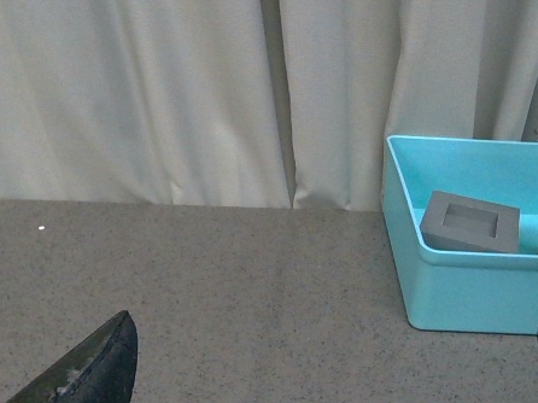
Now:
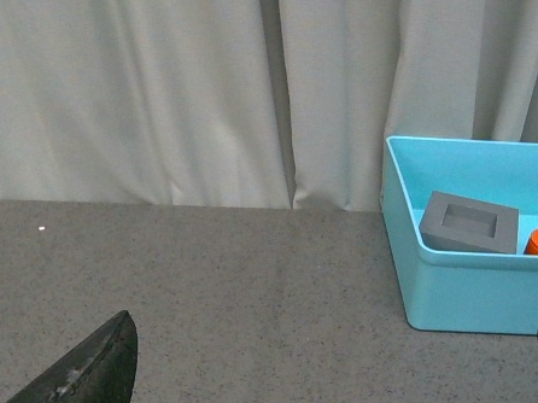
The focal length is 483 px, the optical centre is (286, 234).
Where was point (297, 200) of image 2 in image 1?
[297, 200]
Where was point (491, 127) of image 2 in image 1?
[492, 126]
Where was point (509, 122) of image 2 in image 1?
[510, 121]
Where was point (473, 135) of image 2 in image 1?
[474, 135]
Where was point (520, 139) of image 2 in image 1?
[521, 138]
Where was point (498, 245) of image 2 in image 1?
[499, 245]
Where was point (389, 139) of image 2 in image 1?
[389, 138]
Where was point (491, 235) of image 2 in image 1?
[492, 235]
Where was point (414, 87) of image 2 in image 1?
[415, 86]
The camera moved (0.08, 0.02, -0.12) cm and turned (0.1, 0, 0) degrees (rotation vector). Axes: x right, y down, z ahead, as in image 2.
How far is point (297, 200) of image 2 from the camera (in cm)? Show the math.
Same point in image 1: (297, 200)
Lens distortion: small
Corrected for the turn = (297, 200) rotated by (-0.1, 0, 0) degrees = (297, 201)
Disparity in y = 201 − 200 = 1 px, too small to triangulate
Estimated depth ≈ 63.8 cm
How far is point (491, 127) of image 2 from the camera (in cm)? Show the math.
Same point in image 1: (492, 126)
Lens distortion: small
Corrected for the turn = (492, 126) rotated by (-0.1, 0, 0) degrees = (492, 127)
Disparity in x = 492 − 491 = 1 px, too small to triangulate
Estimated depth ≈ 61.2 cm
